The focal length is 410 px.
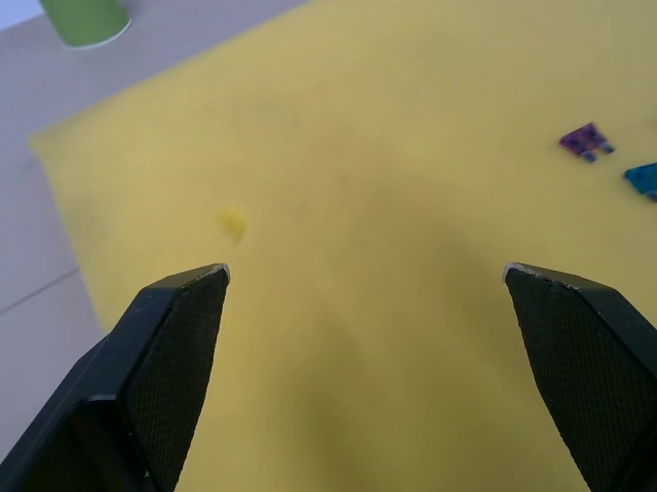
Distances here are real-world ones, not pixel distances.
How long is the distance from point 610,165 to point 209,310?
189 mm

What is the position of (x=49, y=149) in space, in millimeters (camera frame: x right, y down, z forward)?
(-196, -68, 286)

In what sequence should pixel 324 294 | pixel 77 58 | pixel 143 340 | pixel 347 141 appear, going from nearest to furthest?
pixel 143 340
pixel 324 294
pixel 347 141
pixel 77 58

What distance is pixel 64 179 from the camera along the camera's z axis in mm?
258

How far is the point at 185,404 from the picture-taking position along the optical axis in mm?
72

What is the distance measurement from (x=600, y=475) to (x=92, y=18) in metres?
0.513

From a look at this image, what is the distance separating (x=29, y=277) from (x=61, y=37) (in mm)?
305

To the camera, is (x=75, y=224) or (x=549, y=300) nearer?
(x=549, y=300)

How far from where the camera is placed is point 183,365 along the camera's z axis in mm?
71

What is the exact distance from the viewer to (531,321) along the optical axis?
0.089 metres

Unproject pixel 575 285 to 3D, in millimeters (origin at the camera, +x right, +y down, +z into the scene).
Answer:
(49, 8, 76)

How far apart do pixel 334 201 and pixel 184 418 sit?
140 mm

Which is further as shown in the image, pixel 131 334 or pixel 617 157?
pixel 617 157

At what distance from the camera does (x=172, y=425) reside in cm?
6.7

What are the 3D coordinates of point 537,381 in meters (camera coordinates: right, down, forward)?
(0.047, 0.030, 0.086)

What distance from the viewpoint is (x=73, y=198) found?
0.802 feet

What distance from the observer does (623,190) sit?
171mm

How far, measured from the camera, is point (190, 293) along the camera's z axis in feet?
0.251

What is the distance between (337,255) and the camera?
174 millimetres

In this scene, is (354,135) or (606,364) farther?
(354,135)

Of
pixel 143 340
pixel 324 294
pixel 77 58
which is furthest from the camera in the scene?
pixel 77 58

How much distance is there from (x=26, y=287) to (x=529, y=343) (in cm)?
25.4

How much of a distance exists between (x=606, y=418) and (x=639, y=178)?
0.154 meters
